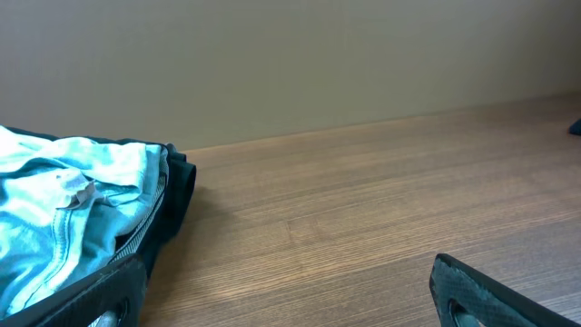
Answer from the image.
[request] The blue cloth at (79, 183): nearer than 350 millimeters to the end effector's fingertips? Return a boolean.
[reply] True
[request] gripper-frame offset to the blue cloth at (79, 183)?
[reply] Left 164 millimeters, then down 40 millimeters, then forward 126 millimeters
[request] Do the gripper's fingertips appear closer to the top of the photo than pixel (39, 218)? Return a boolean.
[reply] False
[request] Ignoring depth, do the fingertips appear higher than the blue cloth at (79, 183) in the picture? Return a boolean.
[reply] False
